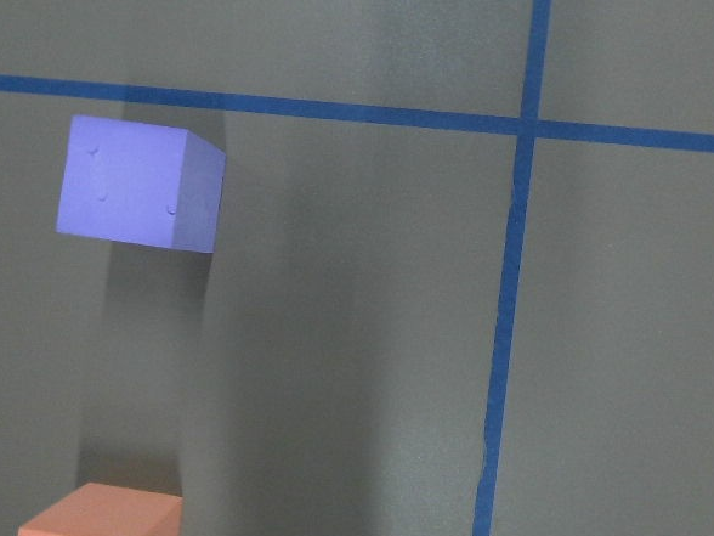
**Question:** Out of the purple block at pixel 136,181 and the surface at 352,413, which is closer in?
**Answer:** the purple block at pixel 136,181

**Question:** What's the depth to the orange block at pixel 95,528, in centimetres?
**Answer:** roughly 28.4 cm

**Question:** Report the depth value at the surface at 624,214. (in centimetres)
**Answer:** roughly 31.9 cm

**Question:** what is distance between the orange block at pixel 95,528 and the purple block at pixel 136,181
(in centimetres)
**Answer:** roughly 17.6 cm

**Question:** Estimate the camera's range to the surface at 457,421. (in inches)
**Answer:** roughly 12.9 in

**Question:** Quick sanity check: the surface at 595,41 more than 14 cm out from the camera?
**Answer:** yes

